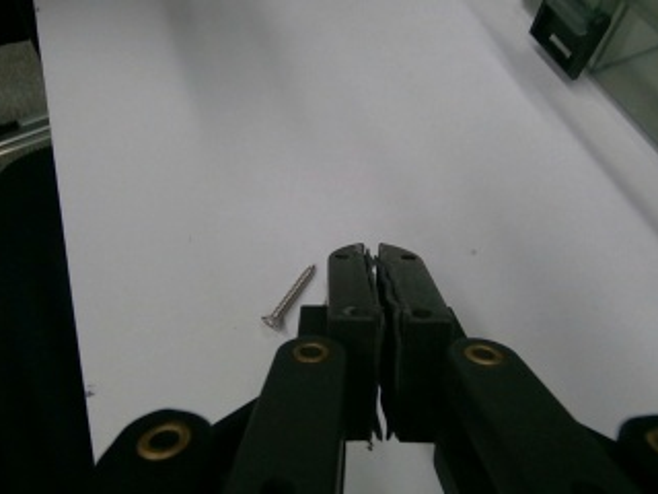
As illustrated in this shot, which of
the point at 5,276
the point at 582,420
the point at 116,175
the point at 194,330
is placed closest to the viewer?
the point at 582,420

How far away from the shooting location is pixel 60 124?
0.626 ft

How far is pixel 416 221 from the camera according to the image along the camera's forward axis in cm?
15.0

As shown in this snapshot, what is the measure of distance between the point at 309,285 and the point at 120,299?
66 millimetres

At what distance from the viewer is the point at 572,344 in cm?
12.7

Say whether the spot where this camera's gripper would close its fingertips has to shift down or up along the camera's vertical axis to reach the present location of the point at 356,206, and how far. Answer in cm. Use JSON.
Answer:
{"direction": "up", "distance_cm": 2.0}

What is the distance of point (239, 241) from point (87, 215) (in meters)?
0.06

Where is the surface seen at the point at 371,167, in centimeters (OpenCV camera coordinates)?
(1.5, -2.9, 16.2)

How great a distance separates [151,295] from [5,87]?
1556 mm

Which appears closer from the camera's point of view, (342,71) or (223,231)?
(223,231)

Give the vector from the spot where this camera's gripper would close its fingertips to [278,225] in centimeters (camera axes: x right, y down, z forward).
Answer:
(-2.6, -1.4, 4.4)

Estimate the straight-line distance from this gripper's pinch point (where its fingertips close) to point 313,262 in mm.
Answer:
39

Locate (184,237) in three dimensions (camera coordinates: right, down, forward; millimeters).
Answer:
(-52, -3, 159)

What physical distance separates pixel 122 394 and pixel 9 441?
116 millimetres

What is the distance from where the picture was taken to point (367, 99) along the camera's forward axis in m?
0.17

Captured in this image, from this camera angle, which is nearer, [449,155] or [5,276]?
[449,155]

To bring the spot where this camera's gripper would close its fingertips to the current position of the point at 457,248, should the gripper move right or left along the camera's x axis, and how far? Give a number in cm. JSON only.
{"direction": "right", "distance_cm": 3.3}

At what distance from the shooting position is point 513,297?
0.444ft

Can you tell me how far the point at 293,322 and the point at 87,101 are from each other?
0.14 m

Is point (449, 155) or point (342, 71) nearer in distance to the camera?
point (449, 155)

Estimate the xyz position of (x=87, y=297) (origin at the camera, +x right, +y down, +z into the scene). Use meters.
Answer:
(-0.084, 0.017, 0.154)

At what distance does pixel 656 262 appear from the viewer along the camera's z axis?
13.4 cm

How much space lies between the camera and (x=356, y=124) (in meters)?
0.17

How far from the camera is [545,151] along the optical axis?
6.13 inches

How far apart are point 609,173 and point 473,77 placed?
0.06m

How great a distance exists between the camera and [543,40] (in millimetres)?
165

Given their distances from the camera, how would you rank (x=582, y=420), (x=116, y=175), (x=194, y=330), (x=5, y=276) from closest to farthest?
(x=582, y=420)
(x=194, y=330)
(x=116, y=175)
(x=5, y=276)
